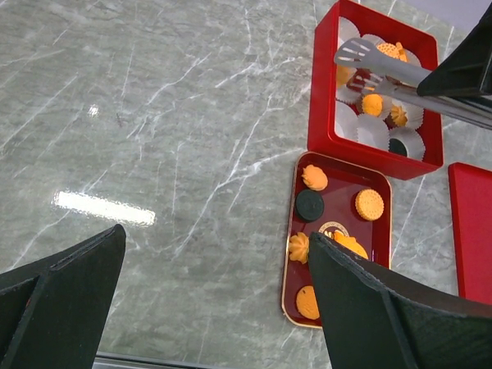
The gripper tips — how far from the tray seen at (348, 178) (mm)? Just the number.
398

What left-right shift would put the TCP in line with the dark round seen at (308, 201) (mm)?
115 to the right

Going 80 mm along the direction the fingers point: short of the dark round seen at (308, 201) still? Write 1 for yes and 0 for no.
1

